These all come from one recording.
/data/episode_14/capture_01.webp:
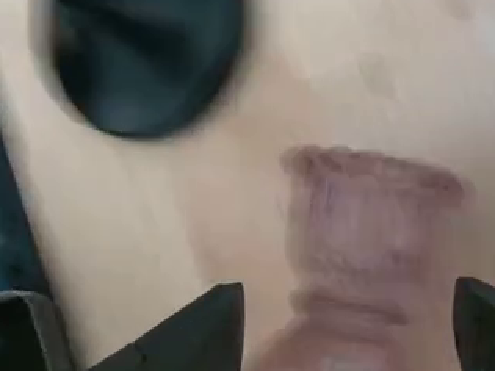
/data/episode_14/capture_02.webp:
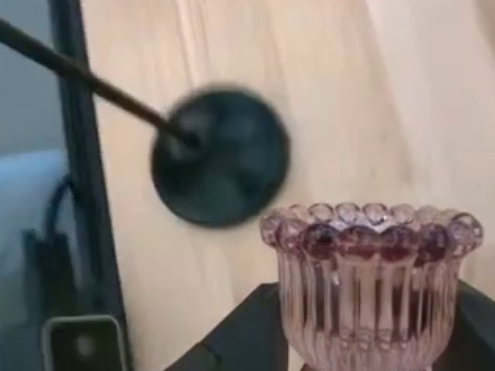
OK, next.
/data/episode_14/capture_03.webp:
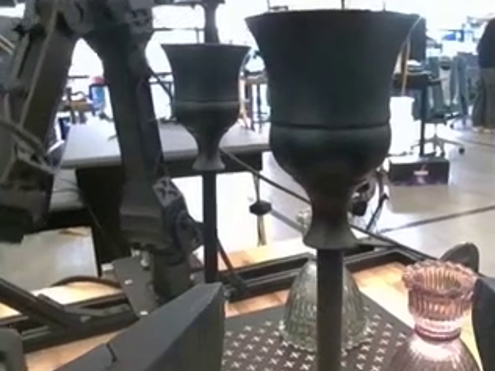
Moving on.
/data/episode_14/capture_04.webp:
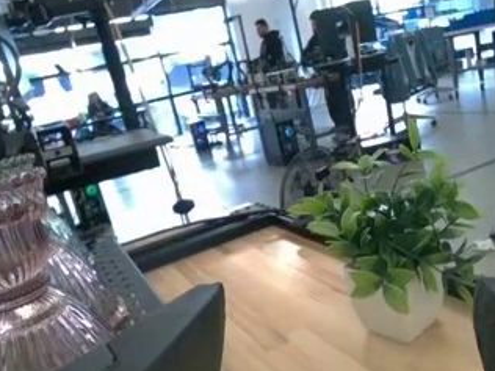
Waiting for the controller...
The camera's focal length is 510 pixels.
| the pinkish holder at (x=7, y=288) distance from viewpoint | 18.5 cm. |
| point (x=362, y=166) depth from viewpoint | 44.2 cm. |
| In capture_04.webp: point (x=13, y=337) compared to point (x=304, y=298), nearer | Point (x=13, y=337). |
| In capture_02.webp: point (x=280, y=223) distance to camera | 8.9 cm. |
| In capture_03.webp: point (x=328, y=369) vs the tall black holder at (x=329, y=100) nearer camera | The tall black holder at (x=329, y=100). |
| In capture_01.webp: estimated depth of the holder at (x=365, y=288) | 11.9 cm. |
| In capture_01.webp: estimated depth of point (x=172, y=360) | 6.7 cm. |
